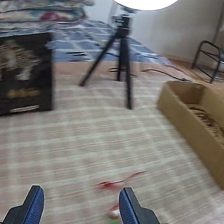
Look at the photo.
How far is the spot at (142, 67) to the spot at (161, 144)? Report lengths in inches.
14.6 inches.
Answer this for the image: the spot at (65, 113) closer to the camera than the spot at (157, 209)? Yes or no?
No.
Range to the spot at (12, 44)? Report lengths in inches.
10.8 inches.
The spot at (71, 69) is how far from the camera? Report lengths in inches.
21.0 inches.
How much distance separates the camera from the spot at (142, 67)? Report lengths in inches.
25.7 inches.
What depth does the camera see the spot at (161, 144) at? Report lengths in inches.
13.7 inches.
